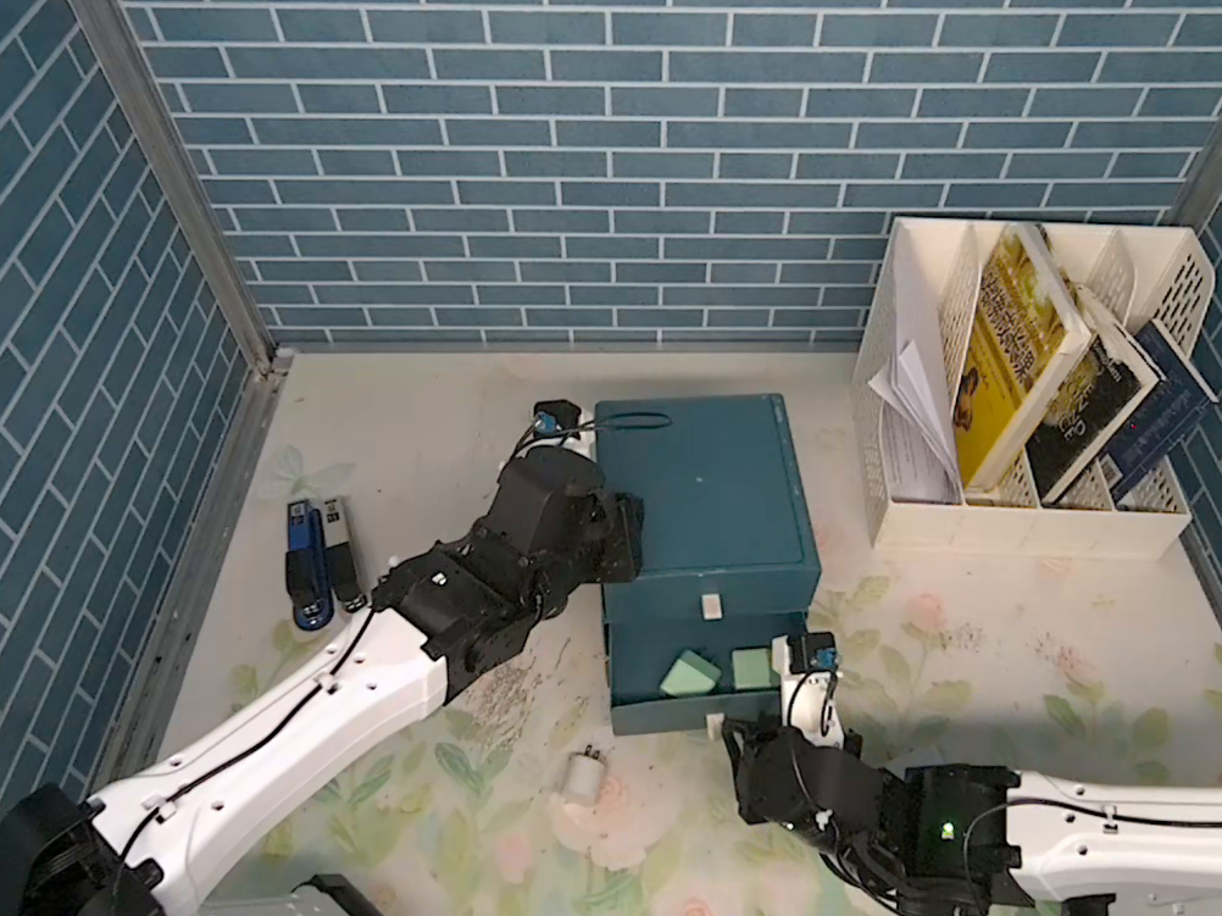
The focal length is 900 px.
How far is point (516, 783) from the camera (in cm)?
86.6
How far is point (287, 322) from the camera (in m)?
1.247
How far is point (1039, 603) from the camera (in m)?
1.002
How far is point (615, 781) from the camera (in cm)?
86.4
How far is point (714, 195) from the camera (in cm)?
108.4
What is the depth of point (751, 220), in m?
1.113
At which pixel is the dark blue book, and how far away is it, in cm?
(1179, 397), 97.6 cm
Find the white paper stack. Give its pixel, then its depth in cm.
(918, 436), 87.6 cm
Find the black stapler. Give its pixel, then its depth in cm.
(335, 532), 101.5 cm
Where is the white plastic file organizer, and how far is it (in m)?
(1023, 387), 0.944 m
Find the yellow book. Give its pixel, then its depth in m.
(1027, 332), 0.945 m
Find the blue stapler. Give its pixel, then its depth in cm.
(314, 608), 96.5 cm
